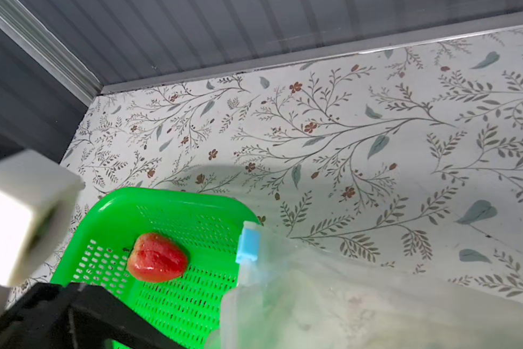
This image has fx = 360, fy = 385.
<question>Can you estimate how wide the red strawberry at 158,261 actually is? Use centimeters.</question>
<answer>6.8 cm</answer>
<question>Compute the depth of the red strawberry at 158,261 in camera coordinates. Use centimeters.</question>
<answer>43.7 cm</answer>
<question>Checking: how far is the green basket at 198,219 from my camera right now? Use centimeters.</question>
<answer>39.0 cm</answer>
